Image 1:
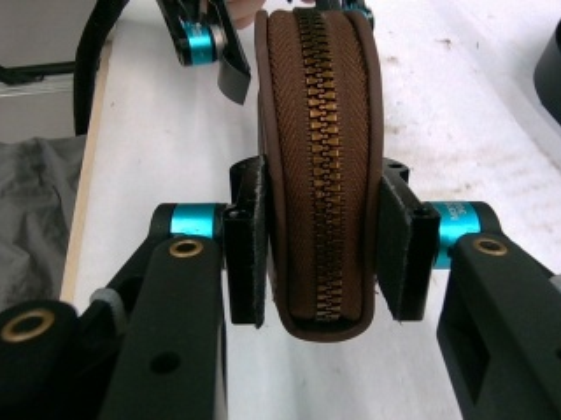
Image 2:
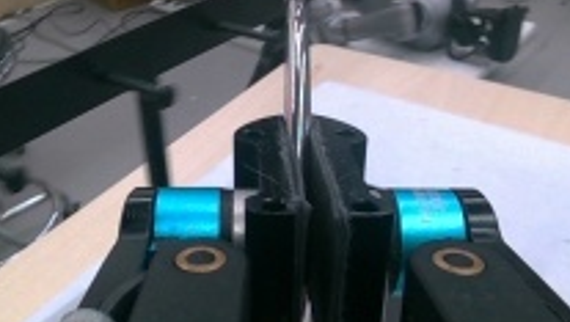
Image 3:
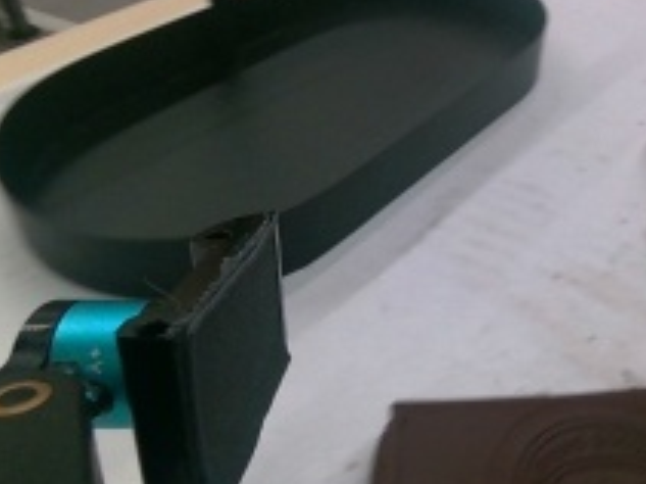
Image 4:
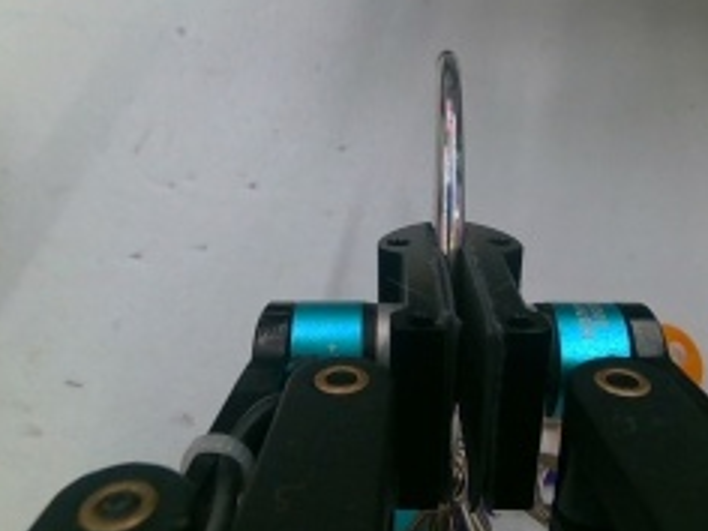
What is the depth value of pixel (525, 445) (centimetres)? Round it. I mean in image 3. 17 centimetres.
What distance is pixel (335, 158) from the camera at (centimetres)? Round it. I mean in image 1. 9 centimetres.
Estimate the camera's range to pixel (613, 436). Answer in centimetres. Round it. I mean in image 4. 6 centimetres.
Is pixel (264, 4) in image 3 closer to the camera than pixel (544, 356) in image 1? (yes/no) No.
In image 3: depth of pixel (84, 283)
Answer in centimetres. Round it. 26 centimetres.
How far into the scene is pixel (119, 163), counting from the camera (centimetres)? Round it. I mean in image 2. 158 centimetres.
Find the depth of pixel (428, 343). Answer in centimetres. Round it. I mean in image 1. 16 centimetres.
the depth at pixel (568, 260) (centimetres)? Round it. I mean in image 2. 41 centimetres.
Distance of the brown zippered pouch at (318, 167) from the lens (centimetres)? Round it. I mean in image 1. 9 centimetres.
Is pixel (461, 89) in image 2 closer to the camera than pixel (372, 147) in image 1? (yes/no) No.
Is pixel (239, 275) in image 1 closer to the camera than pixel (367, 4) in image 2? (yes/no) Yes.
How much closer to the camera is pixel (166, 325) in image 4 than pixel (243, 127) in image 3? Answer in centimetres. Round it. 15 centimetres.
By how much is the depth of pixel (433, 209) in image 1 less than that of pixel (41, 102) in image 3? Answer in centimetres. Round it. 23 centimetres.
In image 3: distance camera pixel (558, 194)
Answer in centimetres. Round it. 28 centimetres.
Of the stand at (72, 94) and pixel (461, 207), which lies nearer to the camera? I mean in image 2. Pixel (461, 207).
